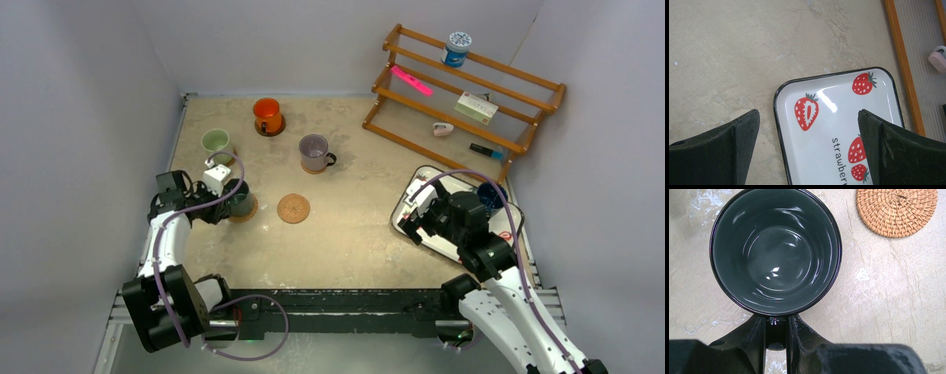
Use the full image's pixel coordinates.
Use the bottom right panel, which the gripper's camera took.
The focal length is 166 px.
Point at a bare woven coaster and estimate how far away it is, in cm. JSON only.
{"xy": [897, 210], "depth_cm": 20.0}
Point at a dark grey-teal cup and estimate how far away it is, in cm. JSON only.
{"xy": [774, 251], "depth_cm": 14.6}
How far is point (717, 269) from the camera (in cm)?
11.5
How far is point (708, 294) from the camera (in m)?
0.208
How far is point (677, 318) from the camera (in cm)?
20.9
